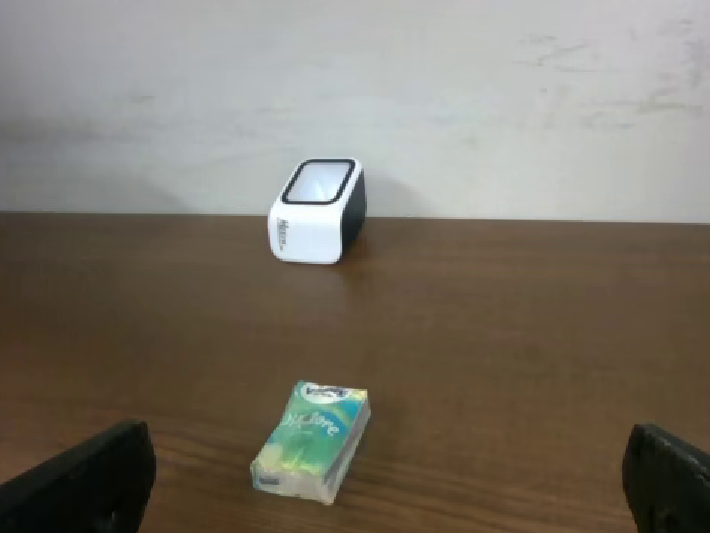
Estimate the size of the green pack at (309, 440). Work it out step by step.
Real size ≈ 7.0 cm
Endpoints: (287, 495), (332, 387)
Apparent size = √((332 − 287)² + (495 − 387)²) = 117 px
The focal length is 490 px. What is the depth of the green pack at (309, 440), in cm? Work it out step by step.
Depth = focal length × real size ÷ apparent size = 490 × 7.0 ÷ 117 = 29.3 cm
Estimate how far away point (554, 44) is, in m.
0.510
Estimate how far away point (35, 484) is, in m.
0.066
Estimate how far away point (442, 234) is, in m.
0.600
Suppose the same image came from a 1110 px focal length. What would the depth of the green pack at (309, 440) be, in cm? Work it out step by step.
Depth = focal length × real size ÷ apparent size = 1110 × 7.0 ÷ 117 = 66.4 cm
